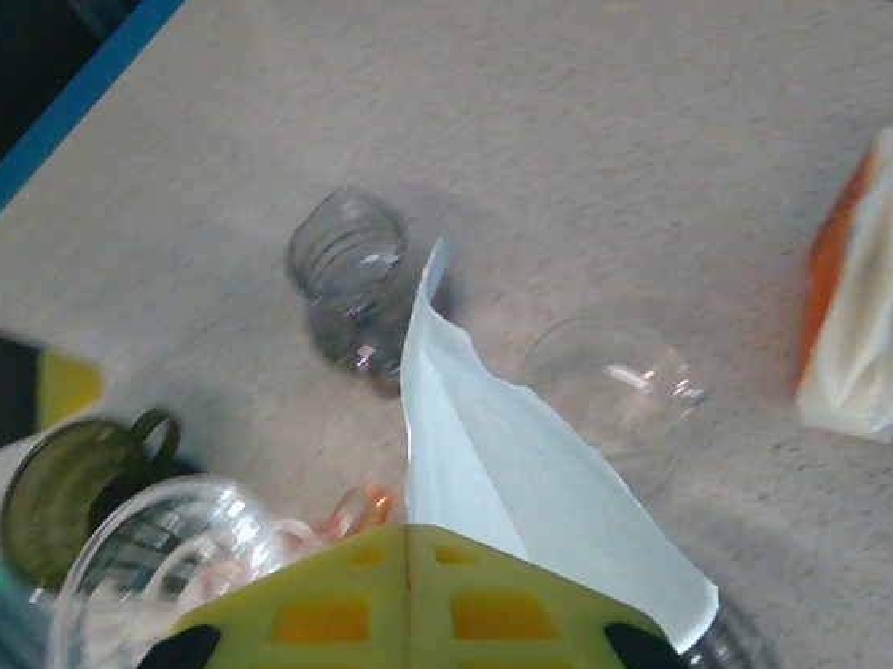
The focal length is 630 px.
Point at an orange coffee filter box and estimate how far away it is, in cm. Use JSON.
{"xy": [852, 303], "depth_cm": 31.6}
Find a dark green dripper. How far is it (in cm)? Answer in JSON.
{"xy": [72, 486], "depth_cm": 40.5}
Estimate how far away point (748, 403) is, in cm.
37.8
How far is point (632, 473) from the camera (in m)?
0.378
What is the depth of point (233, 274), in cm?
52.2
